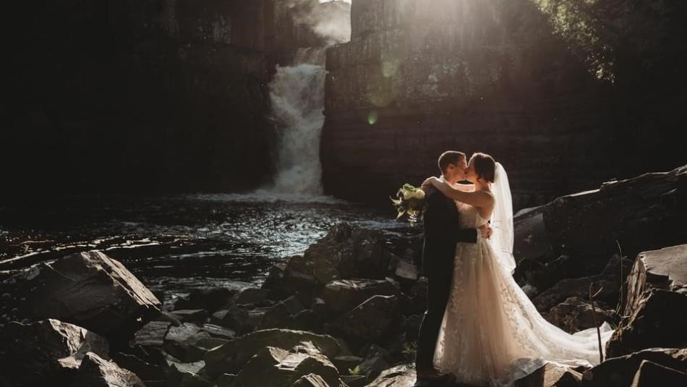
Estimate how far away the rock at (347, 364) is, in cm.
703.5
